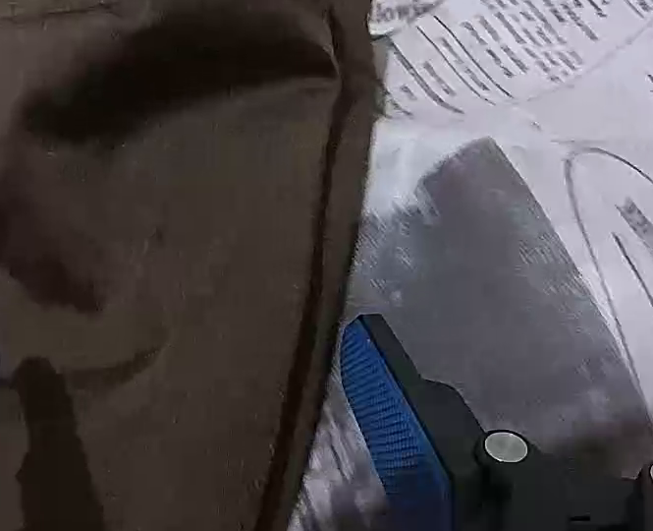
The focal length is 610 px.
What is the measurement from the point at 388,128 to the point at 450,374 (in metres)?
0.057

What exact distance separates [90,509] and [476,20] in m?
0.154

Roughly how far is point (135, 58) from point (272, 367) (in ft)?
0.255

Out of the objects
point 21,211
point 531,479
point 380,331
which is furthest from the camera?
point 21,211

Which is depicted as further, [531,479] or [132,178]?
[132,178]

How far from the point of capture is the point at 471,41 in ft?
0.504

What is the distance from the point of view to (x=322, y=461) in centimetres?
12.2

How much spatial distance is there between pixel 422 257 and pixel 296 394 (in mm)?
37

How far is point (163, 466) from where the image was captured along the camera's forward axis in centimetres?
11.5

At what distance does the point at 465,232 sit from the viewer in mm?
123

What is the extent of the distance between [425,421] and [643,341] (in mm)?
50

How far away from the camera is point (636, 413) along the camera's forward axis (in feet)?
0.337

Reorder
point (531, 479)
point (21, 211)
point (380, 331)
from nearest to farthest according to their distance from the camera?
point (531, 479) < point (380, 331) < point (21, 211)

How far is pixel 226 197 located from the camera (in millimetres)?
132

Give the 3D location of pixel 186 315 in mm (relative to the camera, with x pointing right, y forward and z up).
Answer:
(-29, 125, -11)

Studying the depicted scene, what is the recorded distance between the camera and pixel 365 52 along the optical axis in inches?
5.76

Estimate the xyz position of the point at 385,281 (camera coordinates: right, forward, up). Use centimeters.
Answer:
(1.2, 12.6, -0.3)

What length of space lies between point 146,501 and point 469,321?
2.86 inches

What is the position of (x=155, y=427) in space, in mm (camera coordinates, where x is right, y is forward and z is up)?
(-33, 117, -34)

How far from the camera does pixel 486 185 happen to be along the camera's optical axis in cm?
12.4

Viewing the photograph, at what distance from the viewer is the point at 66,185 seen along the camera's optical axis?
0.446 ft

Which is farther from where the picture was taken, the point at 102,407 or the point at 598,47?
the point at 598,47

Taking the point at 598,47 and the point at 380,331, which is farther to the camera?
the point at 598,47
